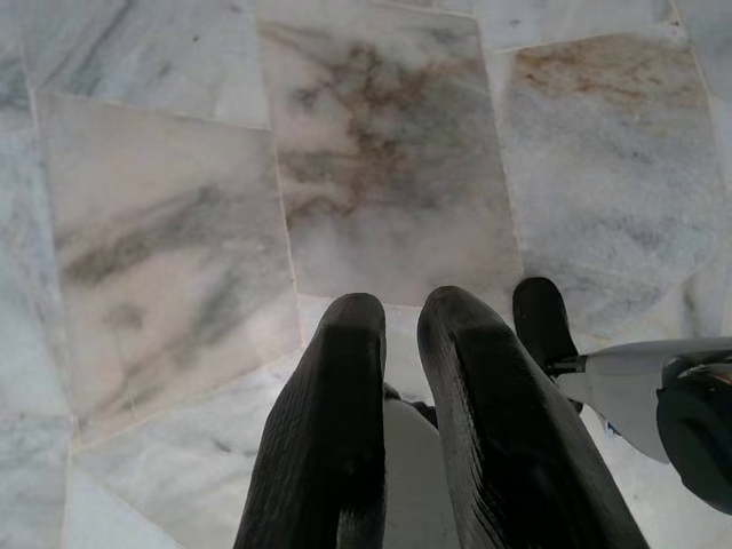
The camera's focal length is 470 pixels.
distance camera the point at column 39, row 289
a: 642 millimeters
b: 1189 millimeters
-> a
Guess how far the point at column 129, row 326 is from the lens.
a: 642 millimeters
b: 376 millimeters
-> a
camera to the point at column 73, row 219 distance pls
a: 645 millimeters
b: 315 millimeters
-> a
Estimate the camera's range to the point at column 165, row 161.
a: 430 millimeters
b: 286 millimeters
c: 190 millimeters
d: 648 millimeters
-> d
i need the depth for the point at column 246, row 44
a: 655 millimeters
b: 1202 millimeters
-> a
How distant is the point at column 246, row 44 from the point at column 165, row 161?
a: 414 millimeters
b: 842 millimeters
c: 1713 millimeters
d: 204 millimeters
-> d
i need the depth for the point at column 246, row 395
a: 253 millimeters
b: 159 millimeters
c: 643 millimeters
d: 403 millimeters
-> c
